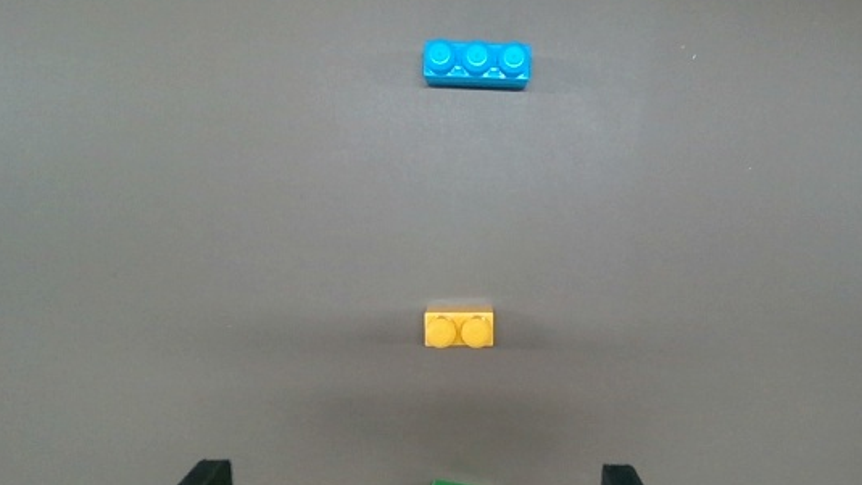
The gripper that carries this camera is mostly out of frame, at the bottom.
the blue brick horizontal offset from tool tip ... right: 0.3 cm
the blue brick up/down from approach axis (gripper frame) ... up: 18.2 cm
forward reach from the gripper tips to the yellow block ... 38.8 cm
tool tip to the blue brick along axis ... 39.6 cm
